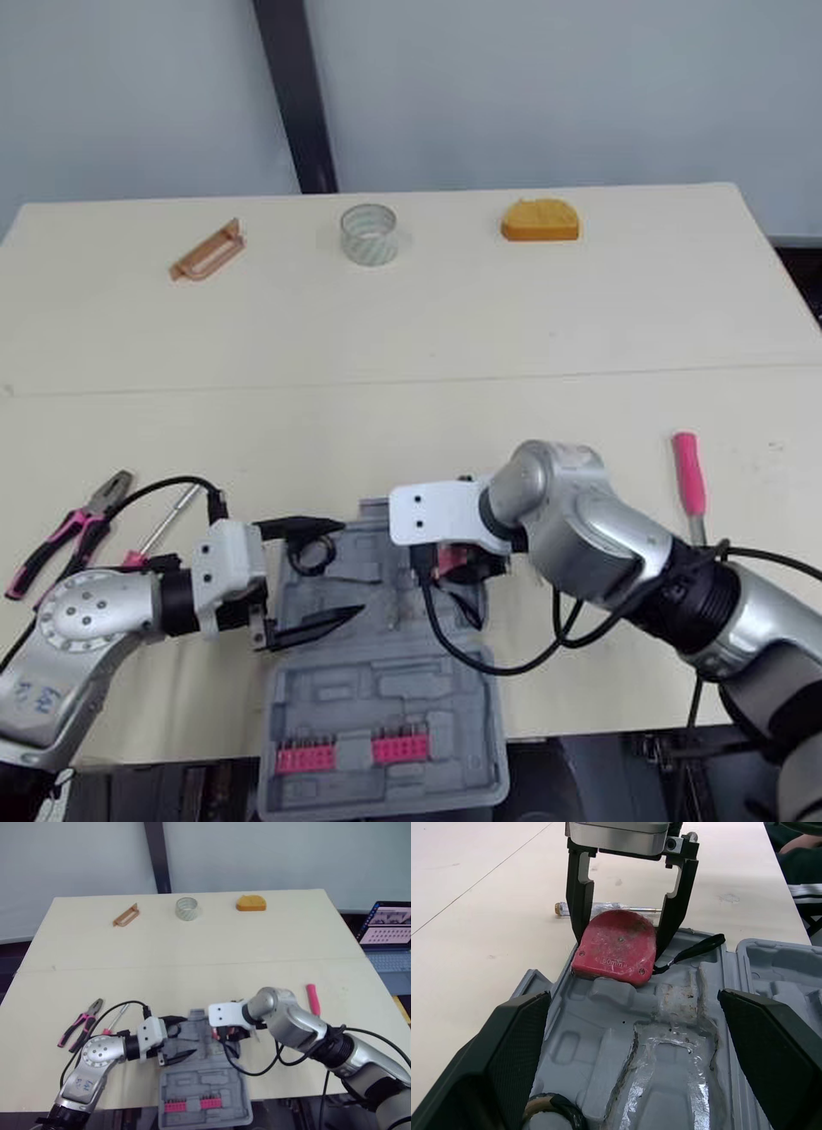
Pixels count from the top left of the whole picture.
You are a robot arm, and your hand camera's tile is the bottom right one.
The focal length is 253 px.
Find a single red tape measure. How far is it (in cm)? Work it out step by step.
Pixel: (616, 947)
Opposite edges: (581, 938), (656, 952)
Span in the image = sqrt((656 - 581)^2 + (952 - 938)^2) = 76 px
Physical span ≈ 5.6 cm
Distance = focal length * physical span / span in the image = 253 * 5.6 / 76 = 18.6 cm
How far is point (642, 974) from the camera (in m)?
0.179
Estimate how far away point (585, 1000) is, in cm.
18.3
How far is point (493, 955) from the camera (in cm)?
24.3
